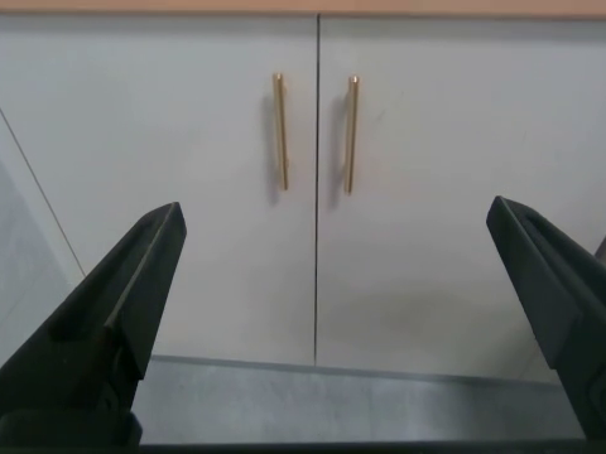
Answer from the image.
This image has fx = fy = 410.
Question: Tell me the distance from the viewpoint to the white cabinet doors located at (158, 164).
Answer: Close to 538 mm.

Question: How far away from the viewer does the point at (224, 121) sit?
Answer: I'd say 489 mm.

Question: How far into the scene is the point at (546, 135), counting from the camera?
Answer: About 463 mm from the camera.

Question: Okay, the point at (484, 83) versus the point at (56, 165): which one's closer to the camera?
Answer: The point at (484, 83), I think.

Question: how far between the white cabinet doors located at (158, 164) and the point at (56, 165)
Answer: The distance is about 147 mm.

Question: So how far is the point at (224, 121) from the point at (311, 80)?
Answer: 116 mm

